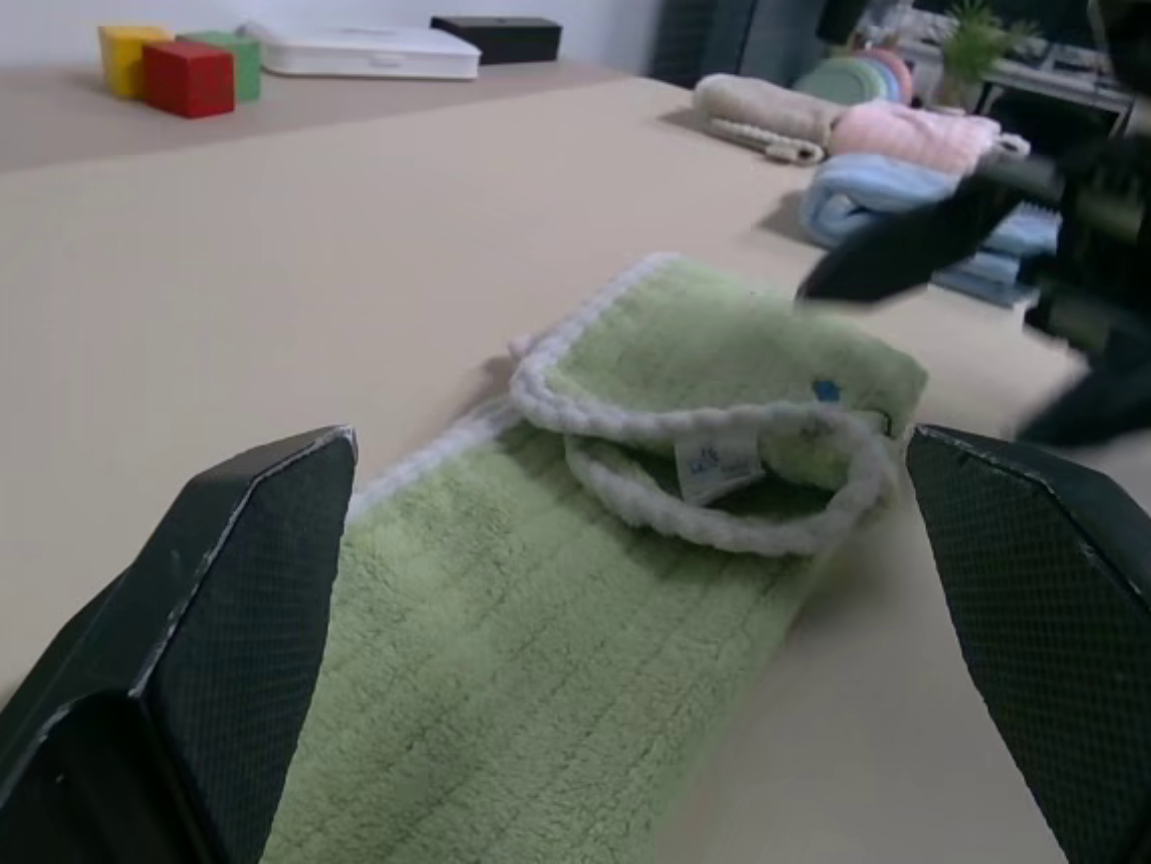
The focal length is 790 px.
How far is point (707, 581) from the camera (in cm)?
20.6
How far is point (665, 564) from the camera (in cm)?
20.8
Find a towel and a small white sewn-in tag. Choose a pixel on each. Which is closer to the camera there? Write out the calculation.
Towel: pixel (755, 113), depth ≈ 70.6 cm
Small white sewn-in tag: pixel (715, 462), depth ≈ 22.7 cm
Compare the depths: 22.7 < 70.6
Answer: small white sewn-in tag
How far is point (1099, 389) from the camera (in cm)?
18.0
